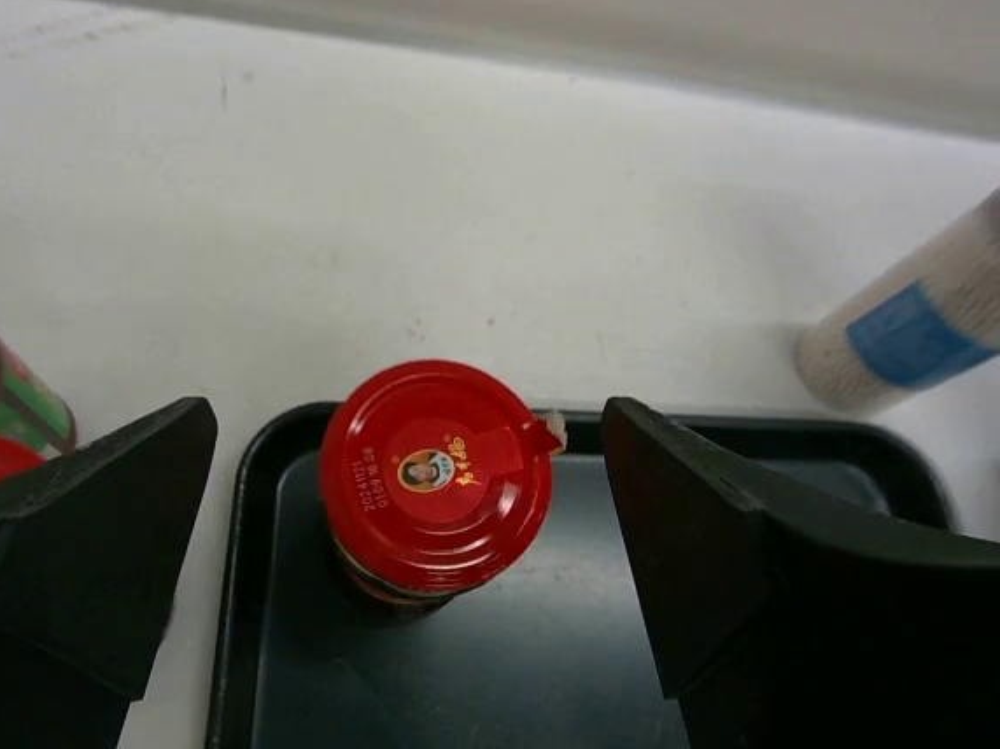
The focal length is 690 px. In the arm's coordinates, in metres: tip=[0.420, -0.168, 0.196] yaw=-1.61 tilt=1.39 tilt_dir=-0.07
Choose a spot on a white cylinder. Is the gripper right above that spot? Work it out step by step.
White cylinder: at (920, 328)
Spot straight below the gripper: (383, 476)
Gap right in the image ≈ 0.245 m
Gap up in the image ≈ 0.095 m
Image right, in the arm's axes = (cos(yaw), sin(yaw)) = (cos(-1.61), sin(-1.61)) = (-0.039, -0.999)
Image up, in the arm's axes = (-sin(yaw), cos(yaw)) = (0.999, -0.039)
Move = gap right × image right + gap up × image up = 0.245 × (-0.039, -0.999) + 0.095 × (0.999, -0.039) = (0.085, -0.248) m
Target = tip + move = (0.420, -0.168) + (0.085, -0.248) = (0.505, -0.416) m
Length of the move = √(0.085² + (-0.248)²) = 0.262 m
Lined up (within 0.02 m)? 0.262 ≥ 0.02, so no
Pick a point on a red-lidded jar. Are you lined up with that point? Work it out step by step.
Red-lidded jar: at (436, 468)
Spot straight below the gripper: (383, 476)
Gap right in the image ≈ 0.015 m
Gap up in the image ≈ 0.003 m
Image right, in the arm's axes = (cos(yaw), sin(yaw)) = (cos(-1.61), sin(-1.61)) = (-0.039, -0.999)
Image up, in the arm's axes = (-sin(yaw), cos(yaw)) = (0.999, -0.039)
Move = gap right × image right + gap up × image up = 0.015 × (-0.039, -0.999) + 0.003 × (0.999, -0.039) = (0.002, -0.015) m
Target = tip + move = (0.420, -0.168) + (0.002, -0.015) = (0.422, -0.183) m
Length of the move = √(0.002² + (-0.015)²) = 0.015 m
Lined up (within 0.02 m)? 0.015 < 0.02, so yes
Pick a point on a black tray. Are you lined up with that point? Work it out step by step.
Black tray: at (535, 660)
Spot straight below the gripper: (383, 476)
Gap right in the image ≈ 0.082 m
Gap up in the image ≈ -0.038 m
Image right, in the arm's axes = (cos(yaw), sin(yaw)) = (cos(-1.61), sin(-1.61)) = (-0.039, -0.999)
Image up, in the arm's axes = (-sin(yaw), cos(yaw)) = (0.999, -0.039)
Move = gap right × image right + gap up × image up = 0.082 × (-0.039, -0.999) + (-0.038) × (0.999, -0.039) = (-0.041, -0.080) m
Target = tip + move = (0.420, -0.168) + (-0.041, -0.080) = (0.379, -0.248) m
Length of the move = √((-0.041)² + (-0.080)²) = 0.090 m
Lined up (within 0.02 m)? 0.090 ≥ 0.02, so no
